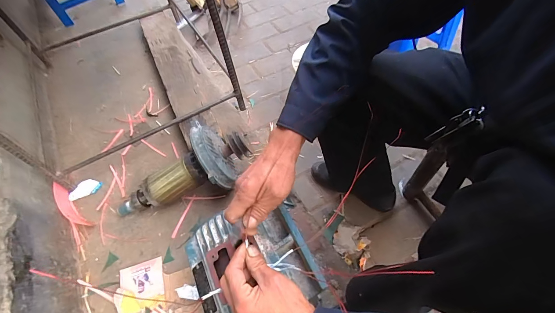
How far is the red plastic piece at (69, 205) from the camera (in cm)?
68.7
